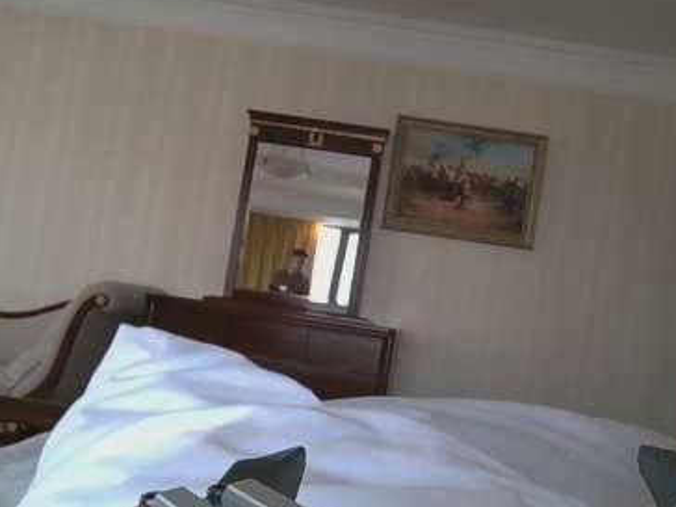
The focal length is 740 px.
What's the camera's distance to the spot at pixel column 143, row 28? About 13.3 ft.
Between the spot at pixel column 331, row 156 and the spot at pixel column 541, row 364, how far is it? About 5.0 ft.
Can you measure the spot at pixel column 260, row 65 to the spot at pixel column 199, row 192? About 2.4 ft.
